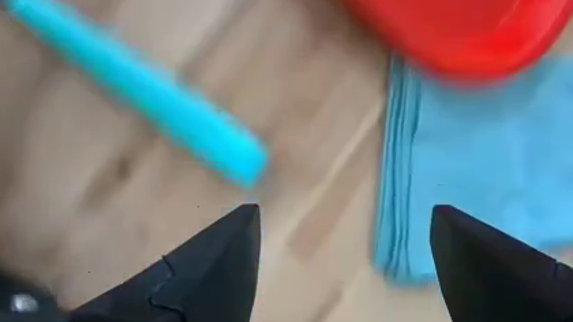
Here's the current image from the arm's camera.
Operator: Suppose two grippers wait at opposite side edges of the image. Which one, right or left, has the longer reach to the folded teal napkin at (540,160)? Return JSON.
Robot: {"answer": "left"}
Operator: Would telling the robot to swing its gripper leftward in the camera frame send it away from it or toward it, with respect to the teal-handled spoon at (133,79)? Return JSON.
Robot: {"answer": "toward it"}
